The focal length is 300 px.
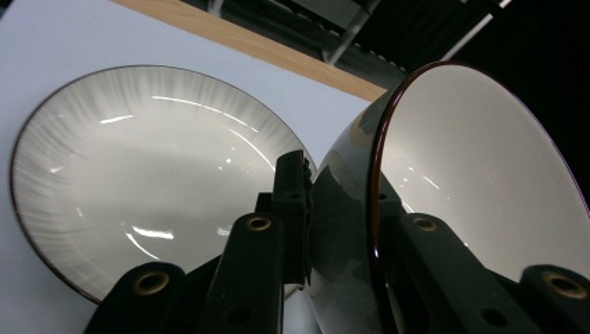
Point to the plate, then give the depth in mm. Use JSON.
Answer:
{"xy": [141, 173], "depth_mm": 191}

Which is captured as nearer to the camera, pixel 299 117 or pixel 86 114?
pixel 86 114

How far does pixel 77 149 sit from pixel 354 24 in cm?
174.6

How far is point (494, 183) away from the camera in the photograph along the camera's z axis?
0.176 meters

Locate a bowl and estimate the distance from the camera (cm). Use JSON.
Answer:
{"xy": [479, 173], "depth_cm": 17.8}

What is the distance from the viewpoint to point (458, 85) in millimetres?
145

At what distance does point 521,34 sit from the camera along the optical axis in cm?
113.9

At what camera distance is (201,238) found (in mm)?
186

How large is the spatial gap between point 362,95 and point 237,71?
9.68 inches

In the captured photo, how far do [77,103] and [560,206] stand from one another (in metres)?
0.279

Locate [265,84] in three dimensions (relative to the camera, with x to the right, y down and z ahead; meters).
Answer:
(-0.031, -0.090, 0.328)

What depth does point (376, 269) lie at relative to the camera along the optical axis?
0.231 ft

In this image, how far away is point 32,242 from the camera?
0.400ft

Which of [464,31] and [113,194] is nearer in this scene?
[113,194]

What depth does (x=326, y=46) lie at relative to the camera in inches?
77.11

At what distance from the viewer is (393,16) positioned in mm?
2072

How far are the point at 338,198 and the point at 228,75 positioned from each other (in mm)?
250

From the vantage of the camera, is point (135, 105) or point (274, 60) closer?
point (135, 105)

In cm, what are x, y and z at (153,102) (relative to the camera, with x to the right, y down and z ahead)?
(-10.1, -4.6, 21.6)
